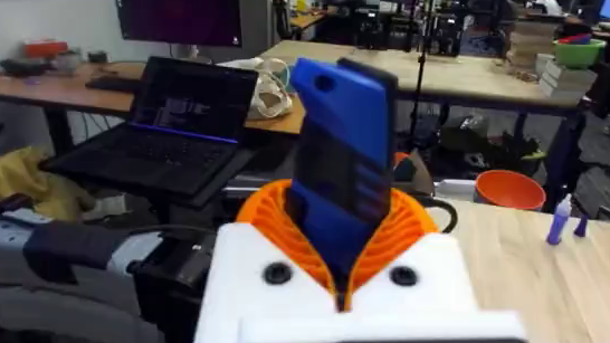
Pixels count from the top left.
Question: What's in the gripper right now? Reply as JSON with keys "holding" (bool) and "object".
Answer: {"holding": true, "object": "blue object with a dark middle section"}

Question: Distance from the spot at pixel (187, 198) to the laptop screen seen at (187, 110)?
Answer: 0.30 m

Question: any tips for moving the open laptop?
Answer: Close the lid first, support the base

Question: Estimate depth: the spot at pixel (482, 265).
Answer: 0.67 m

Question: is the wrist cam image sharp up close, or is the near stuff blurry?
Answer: Near stuff is blurry

Question: How far do you reckon the spot at pixel (341, 2) is from the spot at pixel (74, 318)?
Answer: 3.85 m

Question: How far back from the lens is the laptop screen seen at (187, 110)?
Answer: 1.02 m

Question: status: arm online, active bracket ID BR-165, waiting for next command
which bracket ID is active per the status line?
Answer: The active bracket ID is BR-165.

